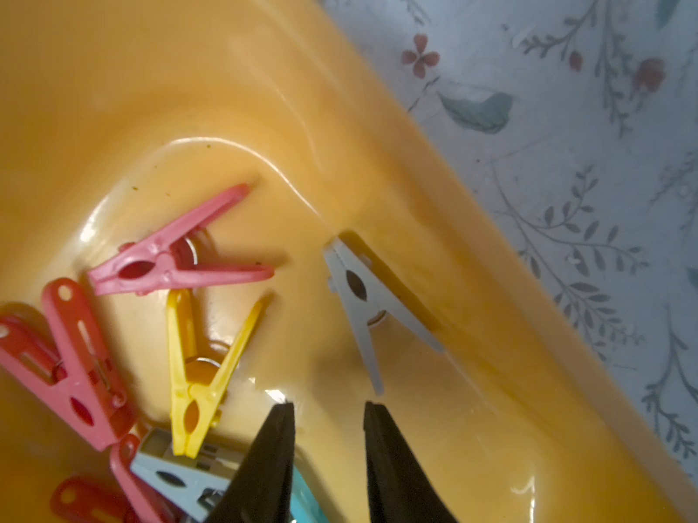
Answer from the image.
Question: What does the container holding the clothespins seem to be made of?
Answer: Smooth, shiny plastic

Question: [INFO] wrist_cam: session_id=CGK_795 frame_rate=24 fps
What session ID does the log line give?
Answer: The session ID in the log line is CGK_795.

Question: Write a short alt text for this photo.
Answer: Colourful clothespins lie in an orange-yellow container on a surface with a floral pattern, with dark gripper fingers at the bottom edge.

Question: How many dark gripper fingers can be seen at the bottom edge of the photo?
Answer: Two

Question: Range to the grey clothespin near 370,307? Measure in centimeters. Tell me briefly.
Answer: Roughly 10 cm from the viewpoint.

